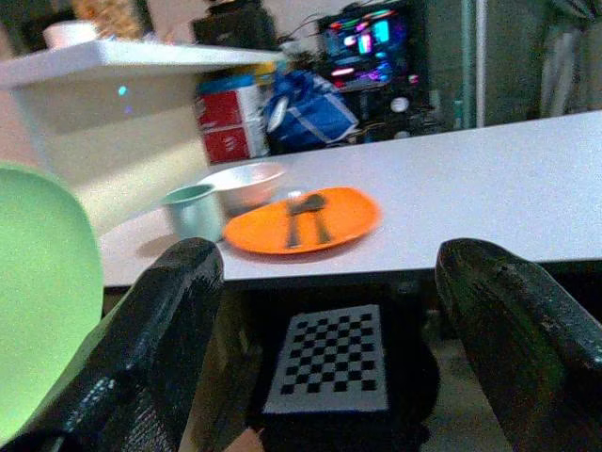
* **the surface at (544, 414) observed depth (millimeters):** 63
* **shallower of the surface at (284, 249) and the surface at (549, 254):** surface at (549, 254)
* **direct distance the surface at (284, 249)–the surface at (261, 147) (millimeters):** 734
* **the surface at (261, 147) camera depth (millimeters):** 1161
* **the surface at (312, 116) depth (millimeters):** 1136
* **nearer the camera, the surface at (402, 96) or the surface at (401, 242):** surface at (401, 242)
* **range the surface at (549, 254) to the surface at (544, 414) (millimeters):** 384
